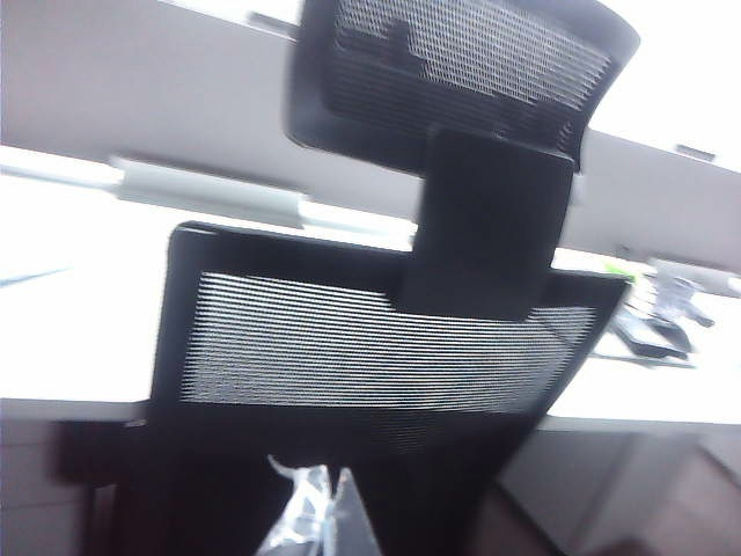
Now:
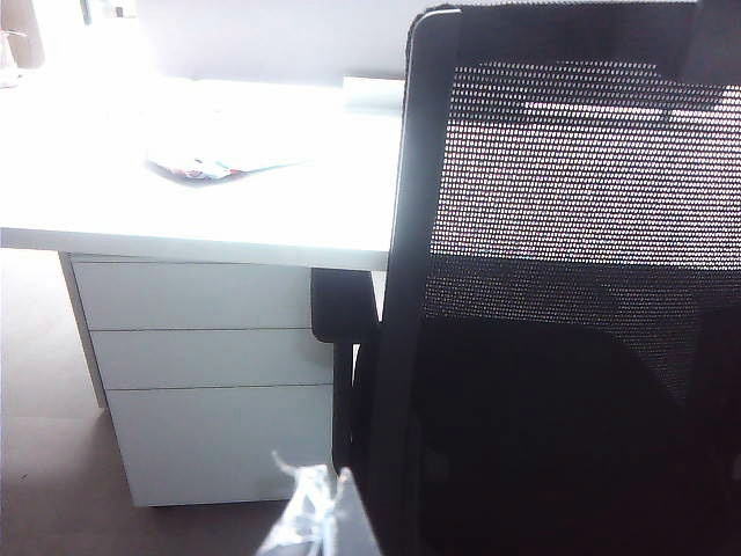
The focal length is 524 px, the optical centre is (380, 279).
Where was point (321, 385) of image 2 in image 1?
[61, 504]
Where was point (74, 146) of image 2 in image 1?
out of view
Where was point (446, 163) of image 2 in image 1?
[196, 348]
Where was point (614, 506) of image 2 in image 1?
out of view
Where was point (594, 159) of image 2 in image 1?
[333, 346]
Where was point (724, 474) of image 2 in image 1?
out of view
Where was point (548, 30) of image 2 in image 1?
[289, 257]
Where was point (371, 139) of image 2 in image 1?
[142, 239]
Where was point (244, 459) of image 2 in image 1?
out of view
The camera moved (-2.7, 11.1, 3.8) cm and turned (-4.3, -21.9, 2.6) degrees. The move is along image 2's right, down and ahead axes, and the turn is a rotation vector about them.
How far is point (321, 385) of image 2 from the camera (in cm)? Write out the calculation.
Same point in image 1: (61, 504)
Lens distortion: small
Corrected for the turn = (61, 504) rotated by (4.3, 21.9, -2.6) degrees = (305, 441)
Shift in y = 441 − 385 = 56 px
Pixels from centre = 441 − 279 = 162 px
Depth = (focal length × move down − pixels from centre × move ahead) / shift = (524 × 11.1 − 162 × 3.8) / 56 = (5816.4 − 615.6) / 56 = 5200.8 / 56 = 92.9 cm
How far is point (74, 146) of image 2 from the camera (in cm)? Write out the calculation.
Same point in image 1: out of view, so can't triangulate
Depth by eye ≈ 74.4 cm
